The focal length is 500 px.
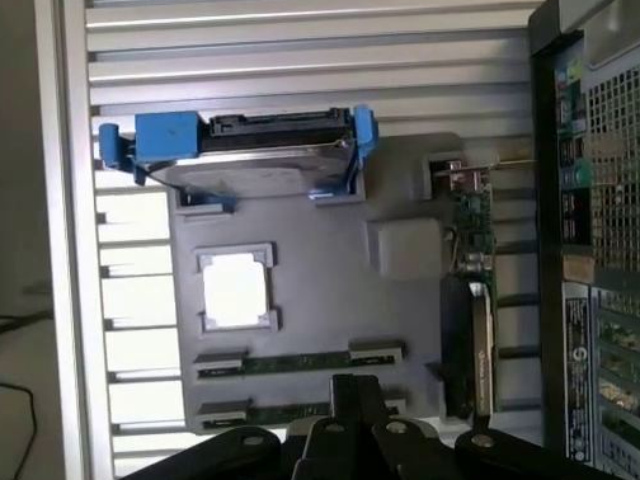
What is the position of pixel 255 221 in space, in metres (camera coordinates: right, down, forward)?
(-0.046, -0.013, 0.362)

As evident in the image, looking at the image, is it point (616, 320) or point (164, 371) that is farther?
point (164, 371)

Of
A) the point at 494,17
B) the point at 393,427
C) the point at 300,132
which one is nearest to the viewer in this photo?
the point at 393,427

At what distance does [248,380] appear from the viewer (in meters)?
0.365

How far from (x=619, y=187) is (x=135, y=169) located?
0.264 m

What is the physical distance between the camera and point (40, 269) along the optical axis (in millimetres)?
1222

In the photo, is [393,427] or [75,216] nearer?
[393,427]

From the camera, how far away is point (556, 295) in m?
0.356

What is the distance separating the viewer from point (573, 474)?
88mm

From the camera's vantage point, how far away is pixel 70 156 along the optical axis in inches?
14.84

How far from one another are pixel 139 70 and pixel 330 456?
1.155 ft

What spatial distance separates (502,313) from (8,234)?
4.076ft

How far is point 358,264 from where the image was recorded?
1.193 feet

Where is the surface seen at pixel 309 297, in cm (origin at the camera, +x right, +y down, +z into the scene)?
(-0.8, 4.2, 36.4)

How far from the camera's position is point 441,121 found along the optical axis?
370 millimetres

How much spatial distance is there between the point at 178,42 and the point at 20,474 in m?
1.322

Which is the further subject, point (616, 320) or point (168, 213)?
point (168, 213)

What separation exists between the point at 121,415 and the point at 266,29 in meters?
0.310

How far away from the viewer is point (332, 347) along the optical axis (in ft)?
1.196

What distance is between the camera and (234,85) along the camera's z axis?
0.371 metres

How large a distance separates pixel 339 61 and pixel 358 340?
8.16 inches

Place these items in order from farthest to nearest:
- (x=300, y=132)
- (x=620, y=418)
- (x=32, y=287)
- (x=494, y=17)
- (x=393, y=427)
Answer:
(x=32, y=287) > (x=494, y=17) > (x=620, y=418) > (x=300, y=132) > (x=393, y=427)

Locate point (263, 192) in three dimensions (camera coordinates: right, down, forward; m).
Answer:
(-0.037, -0.031, 0.327)
